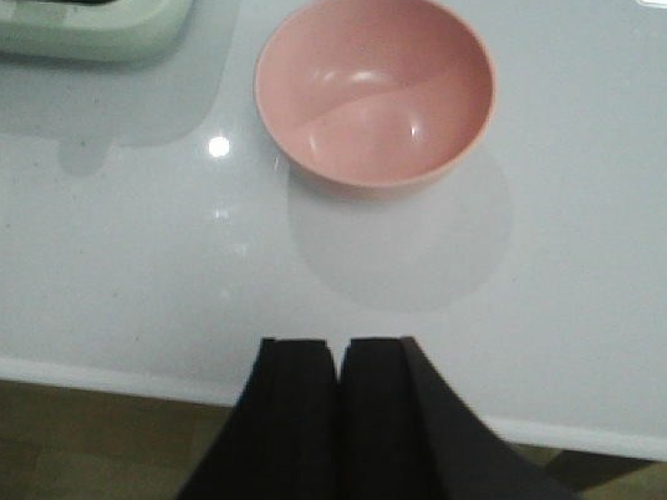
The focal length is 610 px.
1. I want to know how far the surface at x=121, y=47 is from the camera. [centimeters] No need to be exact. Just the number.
37
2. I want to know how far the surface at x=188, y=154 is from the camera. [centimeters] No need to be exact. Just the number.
39
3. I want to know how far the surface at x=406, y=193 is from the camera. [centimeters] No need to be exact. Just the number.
34
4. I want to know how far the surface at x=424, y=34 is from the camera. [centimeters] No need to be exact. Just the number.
37
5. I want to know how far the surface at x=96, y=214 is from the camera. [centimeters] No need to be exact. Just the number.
37
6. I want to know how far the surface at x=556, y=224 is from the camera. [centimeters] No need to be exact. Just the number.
37
